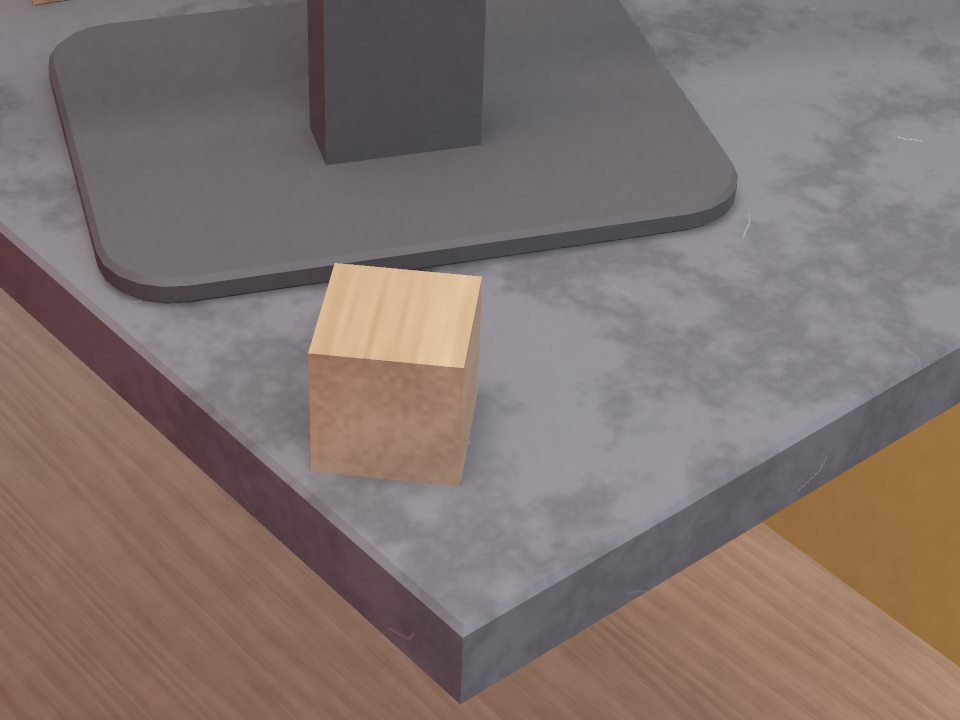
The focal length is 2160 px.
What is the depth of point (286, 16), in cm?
81.5
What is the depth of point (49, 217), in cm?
72.3
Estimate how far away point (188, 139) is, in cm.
74.5
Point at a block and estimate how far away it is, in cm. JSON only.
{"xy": [394, 374], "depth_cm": 60.0}
